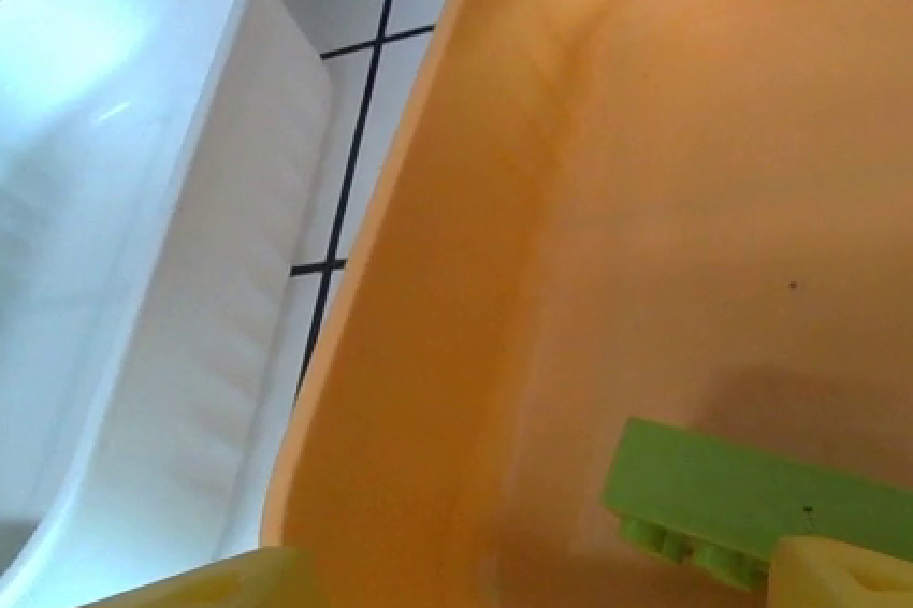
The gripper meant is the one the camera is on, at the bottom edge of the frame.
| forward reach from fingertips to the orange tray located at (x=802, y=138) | 15.1 centimeters |
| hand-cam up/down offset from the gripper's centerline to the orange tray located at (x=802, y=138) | 0.4 centimeters up |
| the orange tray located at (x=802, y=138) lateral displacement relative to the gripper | 7.3 centimeters to the right |
